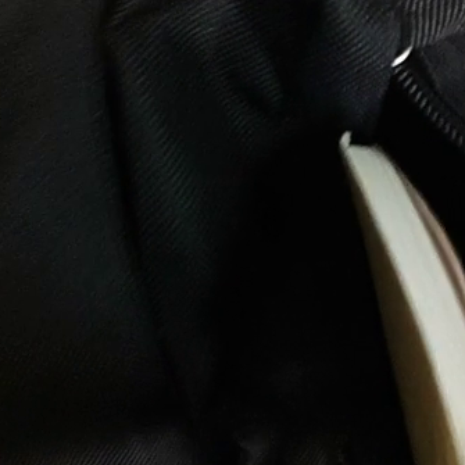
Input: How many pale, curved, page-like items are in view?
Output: Just one
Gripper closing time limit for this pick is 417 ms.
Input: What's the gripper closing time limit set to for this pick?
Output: It's set to 417 ms.
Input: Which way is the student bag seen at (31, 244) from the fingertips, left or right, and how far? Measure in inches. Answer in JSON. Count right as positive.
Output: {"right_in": -1.8}
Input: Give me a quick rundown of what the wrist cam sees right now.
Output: Mostly dark, black ribbed fabric, with deep shadow in the middle. A pale, slightly curved item that looks like the page edge of a book comes in at the right, and there's a zipper at the upper right.
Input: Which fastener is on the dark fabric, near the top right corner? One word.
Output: Zipper
